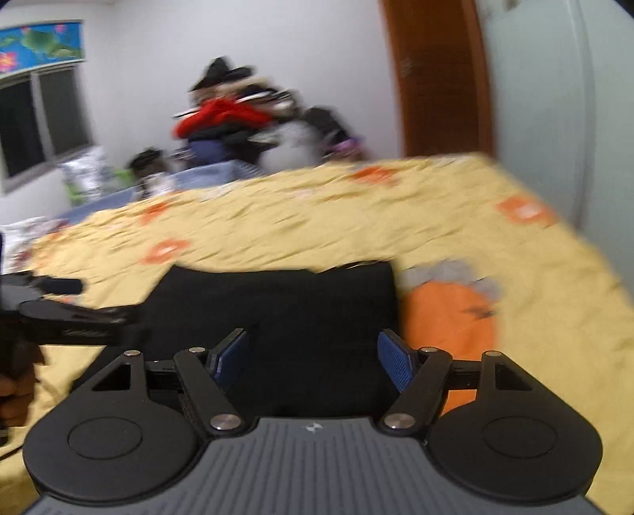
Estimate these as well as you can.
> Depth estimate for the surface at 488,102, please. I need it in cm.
about 107.4 cm
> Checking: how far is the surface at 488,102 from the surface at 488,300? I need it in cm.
about 134.6 cm
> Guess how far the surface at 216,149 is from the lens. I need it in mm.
about 1785 mm
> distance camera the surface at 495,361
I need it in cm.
about 8.1 cm
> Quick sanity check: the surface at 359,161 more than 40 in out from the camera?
yes
